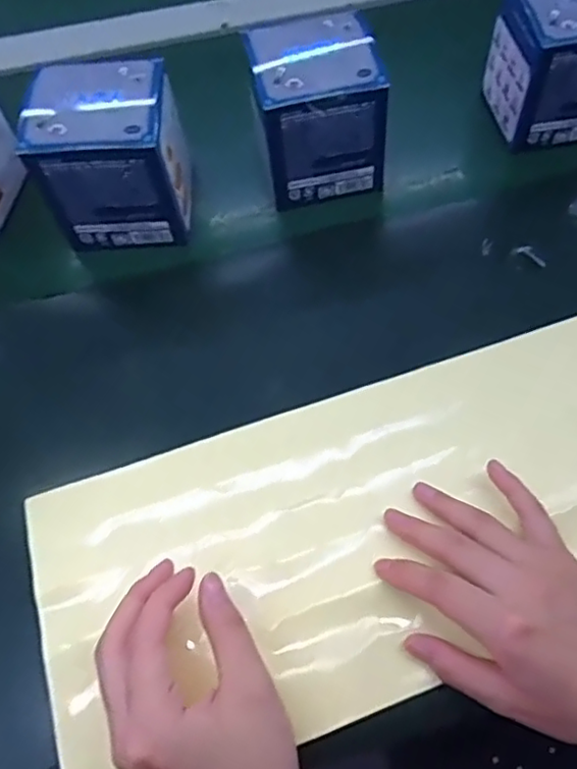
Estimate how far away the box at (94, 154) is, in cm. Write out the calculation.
Opposite edges: (104, 60), (104, 249)
Actual span ~ 12.6 cm
Span in the image = 249 - 60 = 189 px
Focal length ~ 640 px
Distance from the camera = focal length * actual span / span in the image = 640 * 12.6 / 189 = 42.7 cm
